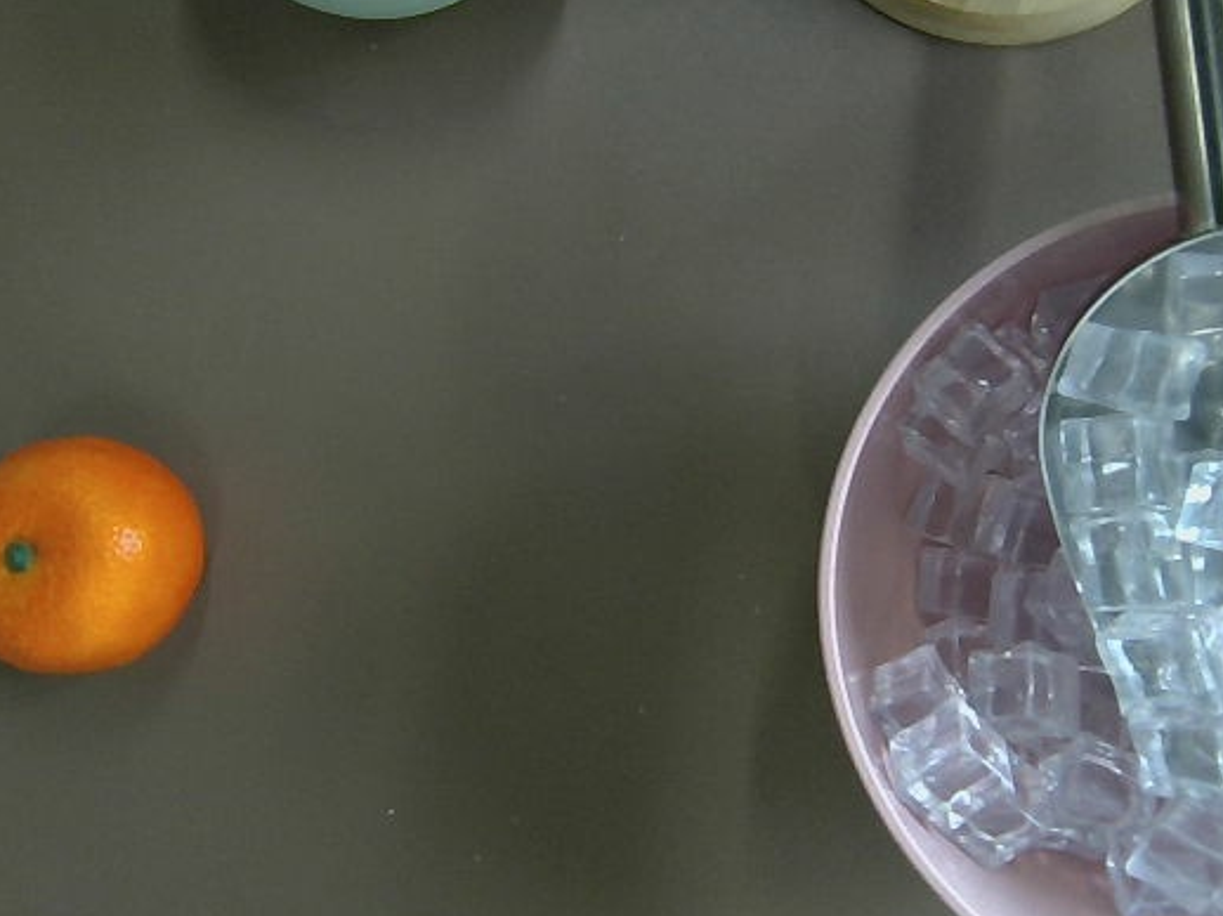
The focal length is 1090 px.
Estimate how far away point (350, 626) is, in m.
0.363
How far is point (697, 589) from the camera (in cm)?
35.9
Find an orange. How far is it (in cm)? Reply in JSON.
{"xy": [72, 555], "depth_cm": 31.7}
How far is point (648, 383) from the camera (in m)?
0.367
